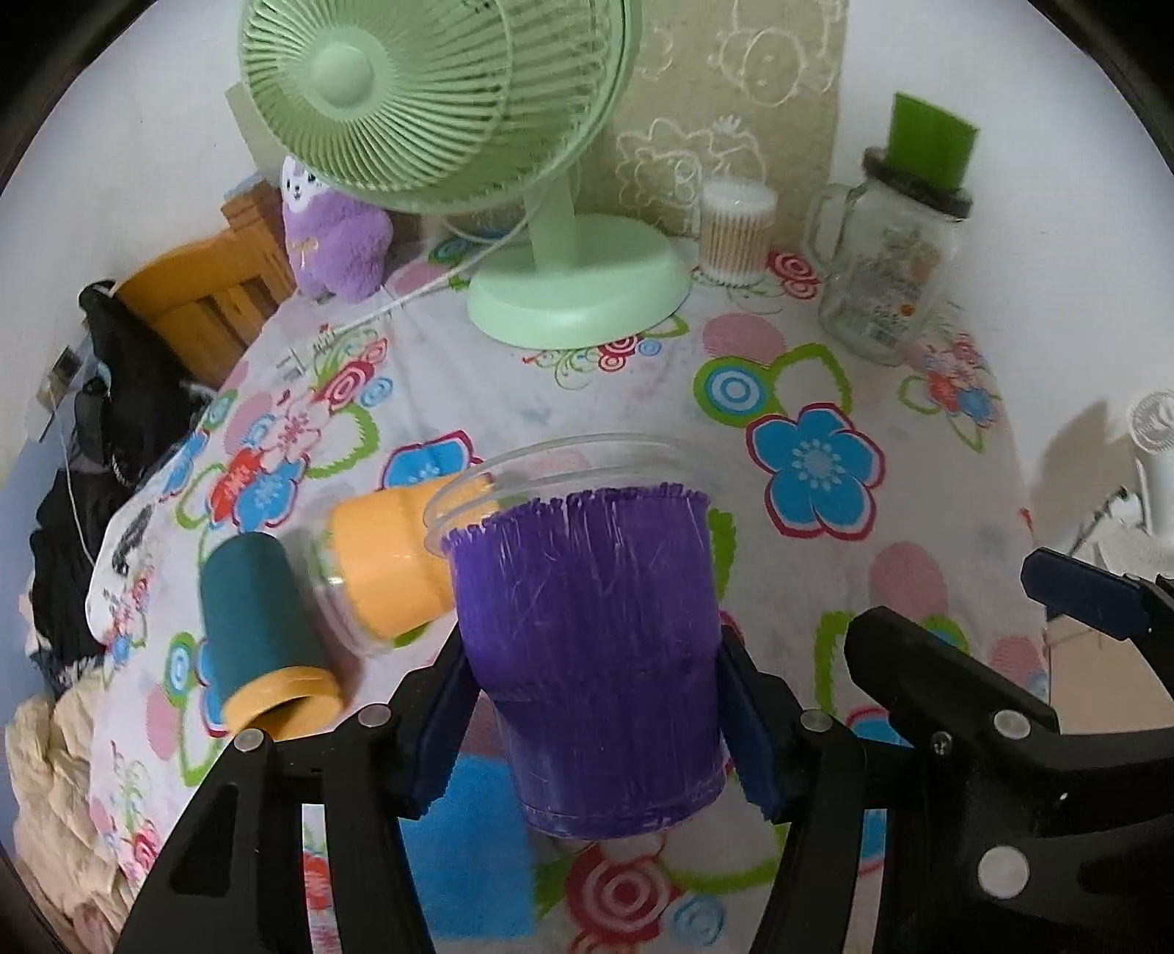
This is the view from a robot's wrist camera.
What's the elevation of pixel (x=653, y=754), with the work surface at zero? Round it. 11 centimeters
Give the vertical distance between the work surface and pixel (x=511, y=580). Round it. 12 centimeters
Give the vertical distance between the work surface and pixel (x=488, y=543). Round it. 13 centimeters
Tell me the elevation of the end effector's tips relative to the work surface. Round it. 7 centimeters
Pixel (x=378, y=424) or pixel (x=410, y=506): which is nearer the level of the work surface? pixel (x=378, y=424)
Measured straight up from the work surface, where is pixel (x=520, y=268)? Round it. 2 centimeters
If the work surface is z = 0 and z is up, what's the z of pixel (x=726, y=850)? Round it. 0 centimeters
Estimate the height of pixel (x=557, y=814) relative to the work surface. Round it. 10 centimeters
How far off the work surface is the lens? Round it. 21 centimeters
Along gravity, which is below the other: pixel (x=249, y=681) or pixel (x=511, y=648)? pixel (x=249, y=681)
